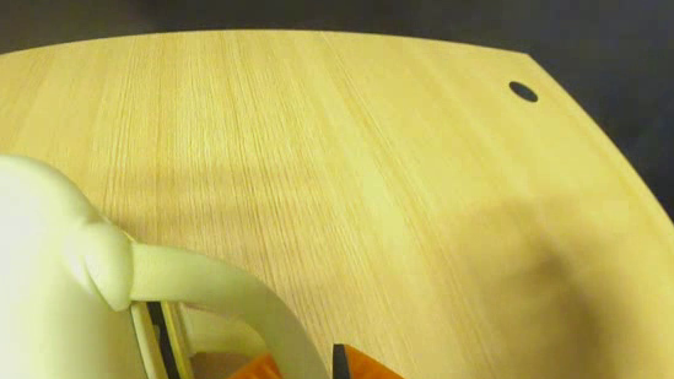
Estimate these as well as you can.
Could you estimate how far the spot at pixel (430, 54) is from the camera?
0.502 meters
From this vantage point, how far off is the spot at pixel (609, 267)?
0.320 meters
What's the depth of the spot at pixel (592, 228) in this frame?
0.349 meters
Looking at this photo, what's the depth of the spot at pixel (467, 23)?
0.489 meters
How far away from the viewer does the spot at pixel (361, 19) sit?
0.489 meters
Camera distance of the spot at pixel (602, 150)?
0.431 meters
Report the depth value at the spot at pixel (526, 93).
0.486 meters
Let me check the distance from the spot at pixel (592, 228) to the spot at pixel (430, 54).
0.330 meters
